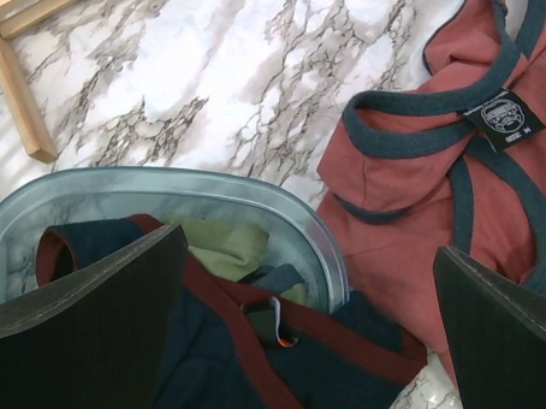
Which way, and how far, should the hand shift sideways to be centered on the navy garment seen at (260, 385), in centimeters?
2.9 left
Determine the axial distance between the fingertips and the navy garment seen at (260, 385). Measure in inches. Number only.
0.3
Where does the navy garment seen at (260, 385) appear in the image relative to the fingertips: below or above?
below
